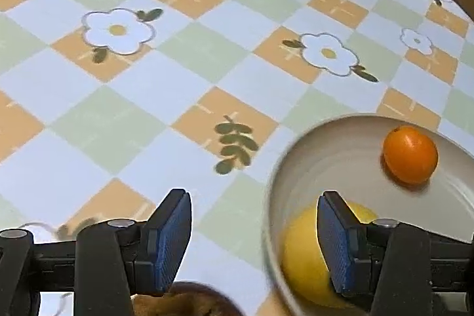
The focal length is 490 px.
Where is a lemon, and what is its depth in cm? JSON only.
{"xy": [302, 265], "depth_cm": 22.8}
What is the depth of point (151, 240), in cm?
10.2
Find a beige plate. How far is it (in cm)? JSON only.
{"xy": [463, 199], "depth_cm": 32.6}
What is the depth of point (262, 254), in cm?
26.7
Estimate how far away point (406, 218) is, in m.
0.30
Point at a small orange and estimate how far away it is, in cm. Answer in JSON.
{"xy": [408, 152], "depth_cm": 31.1}
